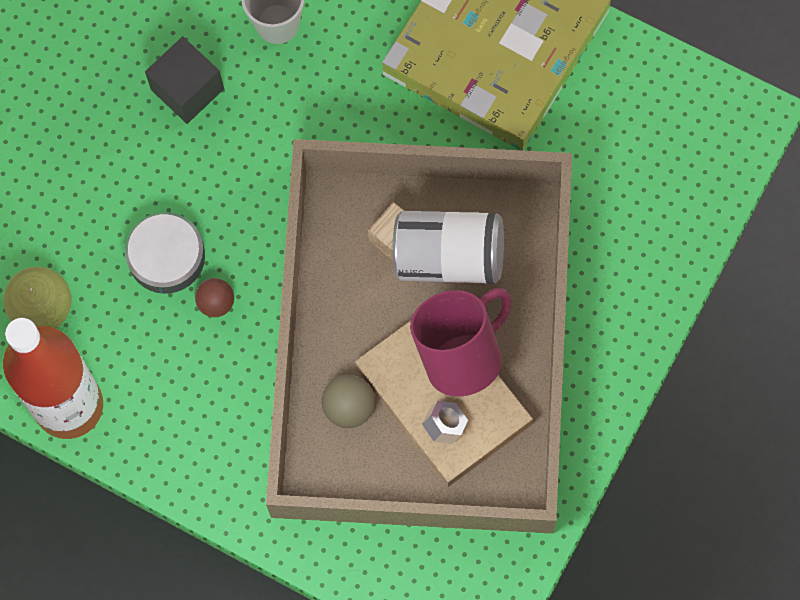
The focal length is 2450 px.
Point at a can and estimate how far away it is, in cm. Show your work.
Pixel: (165, 252)
Edge pixels: (149, 215), (180, 290)
Apparent size = √((180 − 149)² + (290 − 215)²) = 81 px
Physical size ≈ 8.9 cm
Depth = focal length × physical size ÷ apparent size = 2450 × 8.9 ÷ 81 = 269.2 cm
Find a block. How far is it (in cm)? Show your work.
Pixel: (184, 80)
Edge pixels: (161, 56), (208, 103)
Apparent size = √((208 − 161)² + (103 − 56)²) = 66 px
Physical size ≈ 7.5 cm
Depth = focal length × physical size ÷ apparent size = 2450 × 7.5 ÷ 66 = 278.4 cm
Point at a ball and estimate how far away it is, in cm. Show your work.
Pixel: (214, 297)
Edge pixels: (214, 278), (214, 317)
Apparent size = 317 − 278 = 39 px
Physical size ≈ 4.2 cm
Depth = focal length × physical size ÷ apparent size = 2450 × 4.2 ÷ 39 = 263.8 cm
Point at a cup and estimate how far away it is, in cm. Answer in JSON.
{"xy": [274, 18], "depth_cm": 275.6}
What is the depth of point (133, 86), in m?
2.742
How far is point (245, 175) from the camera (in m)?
2.711
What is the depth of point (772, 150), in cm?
270.6
